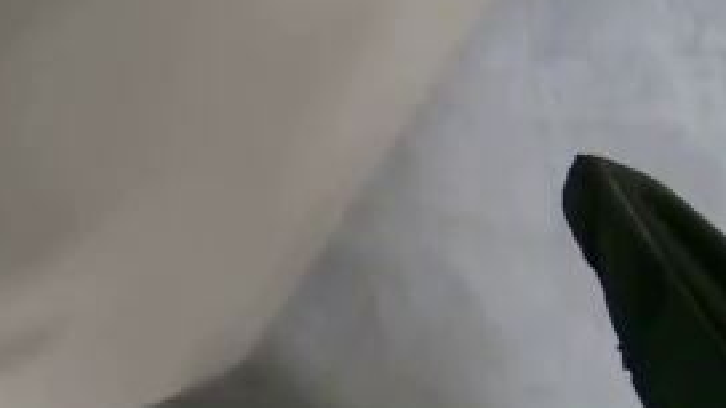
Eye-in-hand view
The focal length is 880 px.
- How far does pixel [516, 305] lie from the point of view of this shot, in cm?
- About 74.1 cm
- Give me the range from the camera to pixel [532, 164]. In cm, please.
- About 75.0 cm
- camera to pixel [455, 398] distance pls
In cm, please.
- About 73.9 cm
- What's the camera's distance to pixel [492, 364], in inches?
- About 29.1 in
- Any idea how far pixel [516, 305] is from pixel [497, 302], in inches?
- About 0.6 in
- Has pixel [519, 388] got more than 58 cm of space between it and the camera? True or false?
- True
